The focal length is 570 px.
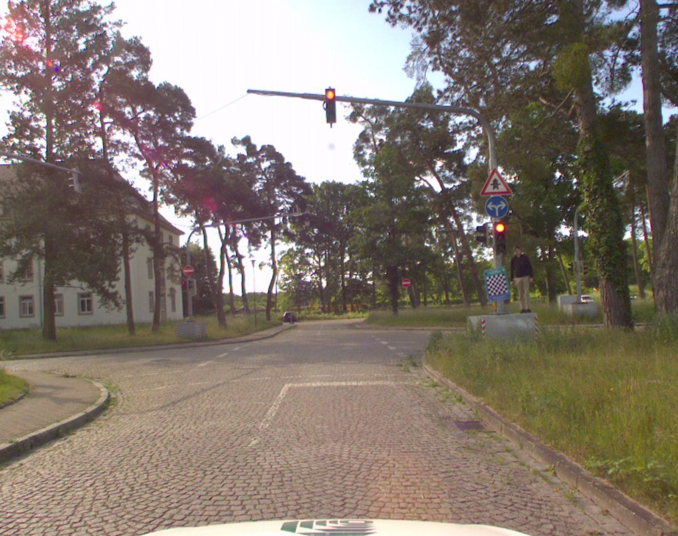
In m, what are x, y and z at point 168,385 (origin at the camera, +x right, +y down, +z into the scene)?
(-3.98, 2.68, 12.77)

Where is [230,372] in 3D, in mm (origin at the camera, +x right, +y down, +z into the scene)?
(-2868, 2692, 14404)

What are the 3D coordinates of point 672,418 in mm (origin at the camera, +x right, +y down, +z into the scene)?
(2450, 1104, 4217)

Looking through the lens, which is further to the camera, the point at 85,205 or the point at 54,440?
the point at 85,205

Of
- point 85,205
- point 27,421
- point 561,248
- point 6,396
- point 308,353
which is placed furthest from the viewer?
point 561,248

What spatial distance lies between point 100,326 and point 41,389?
114 feet

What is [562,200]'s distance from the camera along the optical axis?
41.7 meters

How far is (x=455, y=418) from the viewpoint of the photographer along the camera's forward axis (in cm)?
783

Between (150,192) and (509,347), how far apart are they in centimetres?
3429

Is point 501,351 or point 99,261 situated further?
point 99,261

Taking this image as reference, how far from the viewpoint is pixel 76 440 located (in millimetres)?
7427

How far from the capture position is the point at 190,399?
1028cm

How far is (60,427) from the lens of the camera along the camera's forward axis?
25.9ft

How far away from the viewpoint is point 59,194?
27.2 meters

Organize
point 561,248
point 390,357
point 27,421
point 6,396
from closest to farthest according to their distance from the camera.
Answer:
point 27,421 < point 6,396 < point 390,357 < point 561,248

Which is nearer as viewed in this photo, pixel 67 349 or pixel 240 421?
pixel 240 421

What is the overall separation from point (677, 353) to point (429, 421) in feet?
18.8

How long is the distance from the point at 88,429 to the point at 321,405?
11.5ft

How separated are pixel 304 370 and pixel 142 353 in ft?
40.5

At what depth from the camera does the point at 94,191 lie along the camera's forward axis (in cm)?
2846

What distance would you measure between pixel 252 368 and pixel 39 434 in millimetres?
7940

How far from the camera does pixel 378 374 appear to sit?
1285 cm

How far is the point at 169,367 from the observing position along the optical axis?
17.1 m
